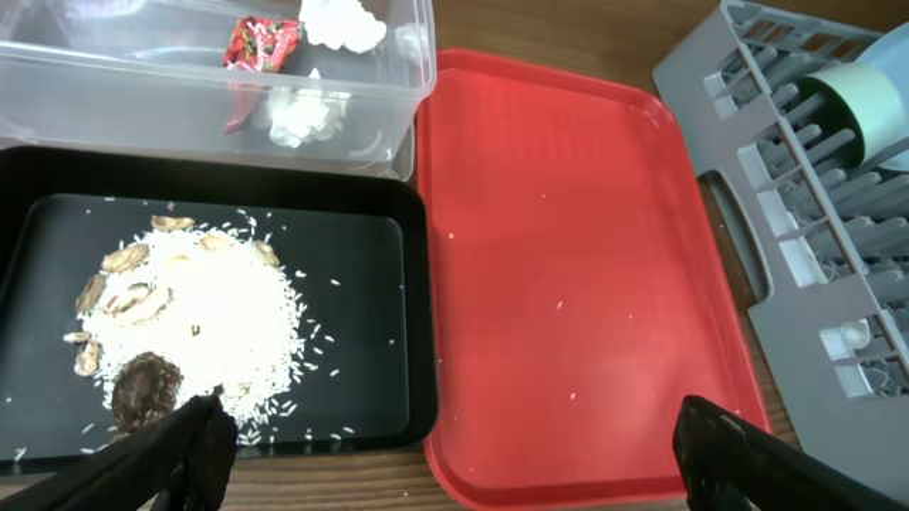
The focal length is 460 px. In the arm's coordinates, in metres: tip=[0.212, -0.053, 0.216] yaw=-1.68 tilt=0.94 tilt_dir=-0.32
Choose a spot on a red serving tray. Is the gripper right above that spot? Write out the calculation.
Red serving tray: at (588, 332)
Where the gripper would land: (351, 459)
Error right in the picture ≈ 0.183 m
Error up in the picture ≈ 0.101 m
Picture right, in the arm's axes = (cos(yaw), sin(yaw)) = (cos(-1.68), sin(-1.68)) = (-0.109, -0.994)
Picture up, in the arm's axes = (-sin(yaw), cos(yaw)) = (0.994, -0.109)
Move = error right × picture right + error up × picture up = 0.183 × (-0.109, -0.994) + 0.101 × (0.994, -0.109) = (0.080, -0.193) m
Target = tip + move = (0.212, -0.053) + (0.080, -0.193) = (0.292, -0.246) m
Length of the move = √(0.080² + (-0.193)²) = 0.209 m
Lined up (within 0.02 m)? 0.209 ≥ 0.02, so no
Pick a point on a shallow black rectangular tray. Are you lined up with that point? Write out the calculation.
Shallow black rectangular tray: at (351, 240)
Where the gripper would land: (351, 459)
Error right in the picture ≈ -0.016 m
Error up in the picture ≈ 0.154 m
Picture right, in the arm's axes = (cos(yaw), sin(yaw)) = (cos(-1.68), sin(-1.68)) = (-0.109, -0.994)
Picture up, in the arm's axes = (-sin(yaw), cos(yaw)) = (0.994, -0.109)
Move = error right × picture right + error up × picture up = -0.016 × (-0.109, -0.994) + 0.154 × (0.994, -0.109) = (0.155, -0.001) m
Target = tip + move = (0.212, -0.053) + (0.155, -0.001) = (0.367, -0.054) m
Length of the move = √(0.155² + (-0.001)²) = 0.155 m
Lined up (within 0.02 m)? 0.155 ≥ 0.02, so no
